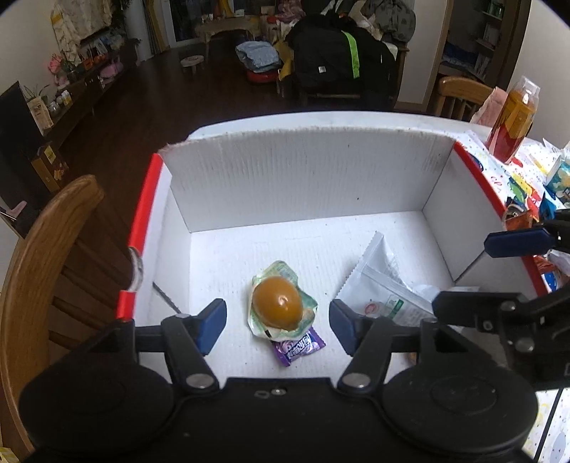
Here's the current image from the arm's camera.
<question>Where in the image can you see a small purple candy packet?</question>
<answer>297,347</answer>
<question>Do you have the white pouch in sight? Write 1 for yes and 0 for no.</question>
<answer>1</answer>
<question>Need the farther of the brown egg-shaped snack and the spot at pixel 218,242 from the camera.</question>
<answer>spot at pixel 218,242</answer>
